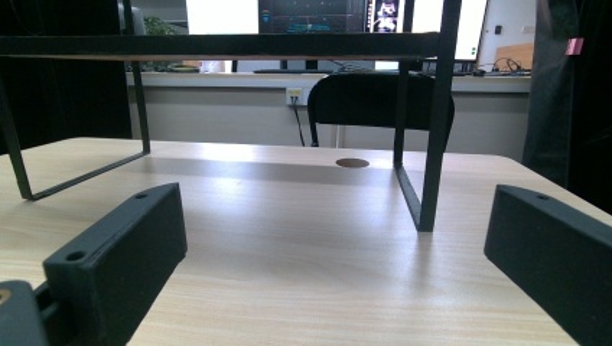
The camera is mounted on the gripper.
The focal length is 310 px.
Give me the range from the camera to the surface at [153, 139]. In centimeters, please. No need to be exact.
167 cm.
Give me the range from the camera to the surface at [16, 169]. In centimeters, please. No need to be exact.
26 cm.
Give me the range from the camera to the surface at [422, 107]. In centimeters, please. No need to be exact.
89 cm.
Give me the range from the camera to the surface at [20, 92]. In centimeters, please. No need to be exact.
125 cm.
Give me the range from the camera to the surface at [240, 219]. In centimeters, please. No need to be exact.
24 cm.
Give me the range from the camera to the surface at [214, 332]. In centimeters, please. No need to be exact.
14 cm.
